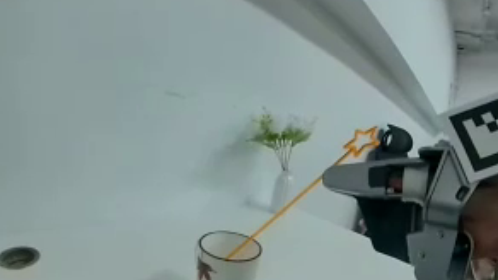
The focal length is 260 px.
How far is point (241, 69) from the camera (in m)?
0.65
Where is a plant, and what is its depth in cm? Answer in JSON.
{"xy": [277, 139], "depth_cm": 63.9}
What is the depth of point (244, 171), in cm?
73.9
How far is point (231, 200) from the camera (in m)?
0.72
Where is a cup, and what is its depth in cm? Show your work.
Location: (215, 274)
Endpoints: (196, 262), (258, 262)
Apparent size = 258 - 196 = 62 px
True size ≈ 6.9 cm
Depth = focal length × true size / apparent size = 260 × 6.9 / 62 = 28.9 cm
